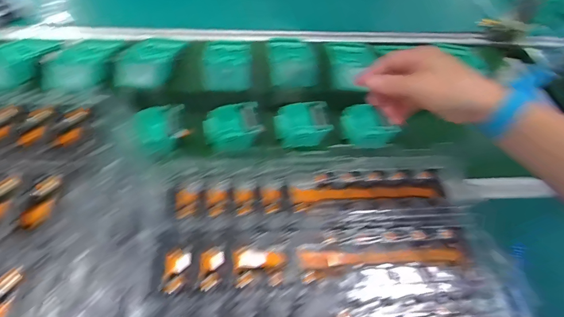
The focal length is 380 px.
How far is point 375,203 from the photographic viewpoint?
44.4cm

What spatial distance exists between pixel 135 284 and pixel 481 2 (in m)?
1.48

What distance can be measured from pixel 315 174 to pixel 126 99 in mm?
389

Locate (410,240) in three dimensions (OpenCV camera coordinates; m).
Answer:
(0.142, 0.091, 0.420)

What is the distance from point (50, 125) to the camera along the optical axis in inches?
14.26

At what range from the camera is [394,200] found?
44.9 centimetres

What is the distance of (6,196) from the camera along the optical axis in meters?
0.31

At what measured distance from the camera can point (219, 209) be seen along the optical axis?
1.431ft

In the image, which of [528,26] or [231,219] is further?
[528,26]

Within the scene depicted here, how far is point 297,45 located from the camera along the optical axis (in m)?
0.84

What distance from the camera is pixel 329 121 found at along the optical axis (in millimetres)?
685

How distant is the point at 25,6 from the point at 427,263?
1.00 m

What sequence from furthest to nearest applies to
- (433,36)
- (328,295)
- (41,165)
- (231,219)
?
1. (433,36)
2. (231,219)
3. (328,295)
4. (41,165)

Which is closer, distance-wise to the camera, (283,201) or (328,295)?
(328,295)

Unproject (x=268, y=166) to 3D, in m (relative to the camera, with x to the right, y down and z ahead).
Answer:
(-0.017, 0.011, 0.483)

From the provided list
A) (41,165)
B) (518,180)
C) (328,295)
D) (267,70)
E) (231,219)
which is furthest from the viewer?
(267,70)

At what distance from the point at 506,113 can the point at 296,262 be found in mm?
251

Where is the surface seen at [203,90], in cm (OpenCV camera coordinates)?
(-16.0, -13.8, 76.9)

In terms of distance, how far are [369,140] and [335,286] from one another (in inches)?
13.73

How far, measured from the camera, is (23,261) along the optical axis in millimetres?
295

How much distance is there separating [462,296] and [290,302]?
180 mm

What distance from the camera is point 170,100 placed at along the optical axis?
76.5 cm

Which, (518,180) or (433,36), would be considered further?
(433,36)
